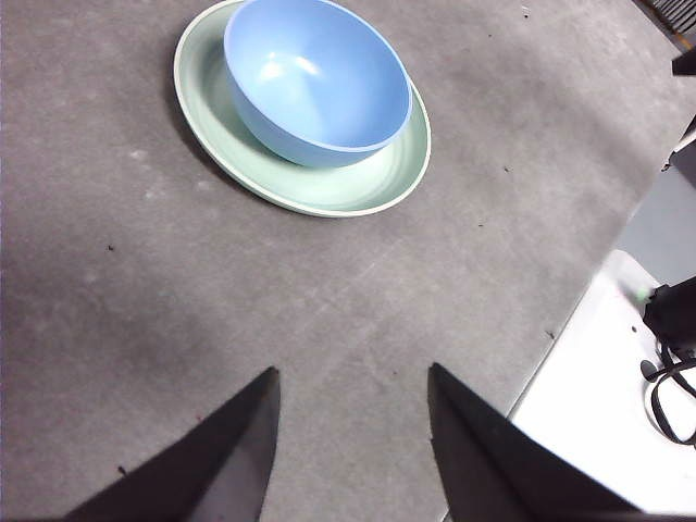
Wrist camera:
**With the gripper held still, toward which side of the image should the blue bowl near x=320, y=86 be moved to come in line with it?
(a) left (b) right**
b

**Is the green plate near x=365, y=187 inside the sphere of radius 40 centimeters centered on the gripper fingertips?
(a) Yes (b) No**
a

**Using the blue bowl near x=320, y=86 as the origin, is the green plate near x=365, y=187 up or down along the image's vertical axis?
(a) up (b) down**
b

